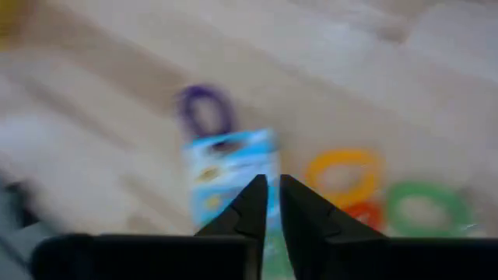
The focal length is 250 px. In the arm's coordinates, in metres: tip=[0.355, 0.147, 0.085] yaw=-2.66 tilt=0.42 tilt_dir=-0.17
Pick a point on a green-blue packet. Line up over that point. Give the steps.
Green-blue packet: pixel (231, 172)
Where the gripper would land: (304, 151)
Error right in the image: about -0.051 m
Error up in the image: about -0.015 m
Image right, in the arm's axes = (cos(yaw), sin(yaw)) = (cos(-2.66), sin(-2.66)) = (-0.886, -0.463)
Image up, in the arm's axes = (-sin(yaw), cos(yaw)) = (0.463, -0.886)
Move = error right * image right + error up * image up = -0.051 * (-0.886, -0.463) + (-0.015) * (0.463, -0.886) = (0.038, 0.037) m
Goal = tip + move = (0.355, 0.147) + (0.038, 0.037) = (0.393, 0.184) m
Length of the move = sqrt(0.038^2 + 0.037^2) = 0.053 m
Lined up before moving (within 0.02 m)? 0.053 >= 0.02, so no
